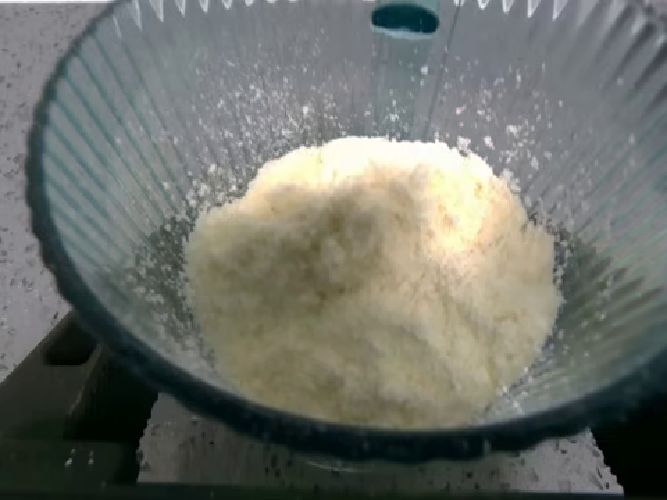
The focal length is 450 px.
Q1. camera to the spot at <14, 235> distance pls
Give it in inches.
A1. Around 6.7 inches.

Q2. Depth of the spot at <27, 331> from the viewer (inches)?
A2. Roughly 5.9 inches.

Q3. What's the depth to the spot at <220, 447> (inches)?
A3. Its depth is about 5.2 inches.

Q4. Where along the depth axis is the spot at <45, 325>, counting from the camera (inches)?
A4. Maybe 6.0 inches.

